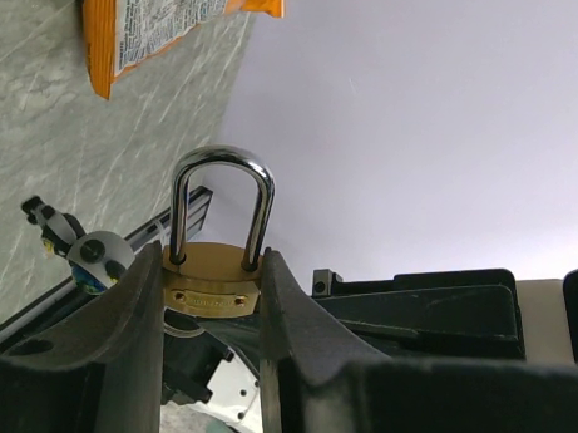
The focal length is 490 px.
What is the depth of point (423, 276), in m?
0.220
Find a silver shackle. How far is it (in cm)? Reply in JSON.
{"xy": [208, 156], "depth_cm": 11.9}
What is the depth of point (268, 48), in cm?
66.7
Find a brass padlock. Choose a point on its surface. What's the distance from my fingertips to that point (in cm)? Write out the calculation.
Where the fingertips would meet: pixel (219, 256), depth ≈ 14.9 cm
Brass padlock: pixel (211, 279), depth ≈ 13.6 cm
Ahead = object depth - fingertip depth = 13.6 - 14.9 = -1.3 cm
Right of the fingertips ≈ -0.2 cm
Down from the fingertips ≈ 0.5 cm
Straight-line distance = √(ahead² + right² + down²) = √((-1.3)² + (-0.2)² + 0.5²) = 1.4 cm
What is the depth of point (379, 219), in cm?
69.9
